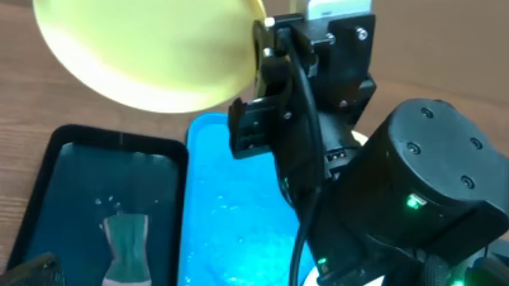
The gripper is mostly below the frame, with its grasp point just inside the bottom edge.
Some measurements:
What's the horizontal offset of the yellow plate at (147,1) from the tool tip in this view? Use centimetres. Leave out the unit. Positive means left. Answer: +9.4
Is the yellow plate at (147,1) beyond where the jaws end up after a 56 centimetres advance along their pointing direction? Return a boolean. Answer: False
